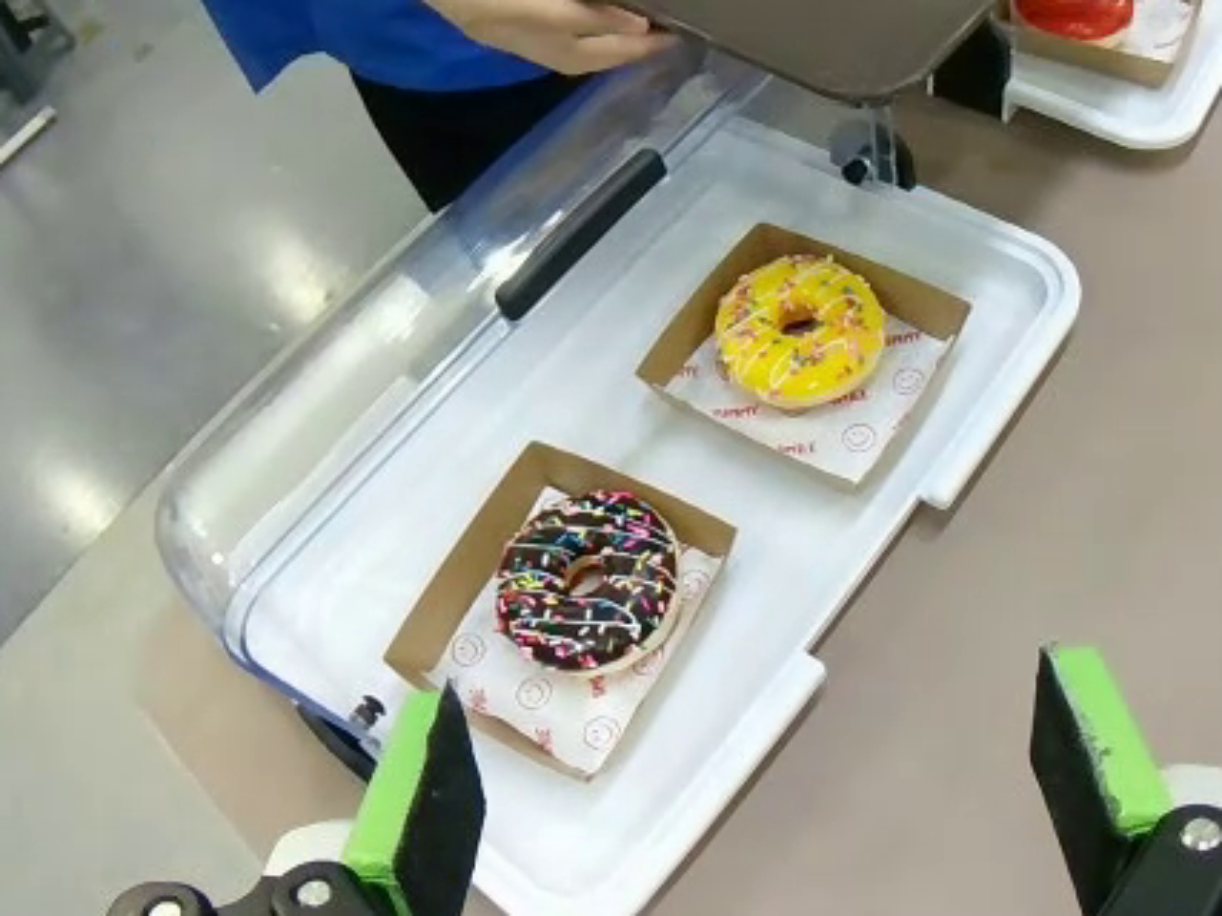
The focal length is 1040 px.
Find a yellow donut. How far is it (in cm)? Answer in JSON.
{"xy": [802, 324], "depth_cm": 57.5}
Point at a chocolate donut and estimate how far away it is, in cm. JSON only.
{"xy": [585, 591], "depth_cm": 49.2}
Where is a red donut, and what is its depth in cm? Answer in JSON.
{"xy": [1074, 1], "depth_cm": 67.8}
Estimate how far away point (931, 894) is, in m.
0.42
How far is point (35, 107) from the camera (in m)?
2.68
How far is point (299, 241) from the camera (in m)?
2.10
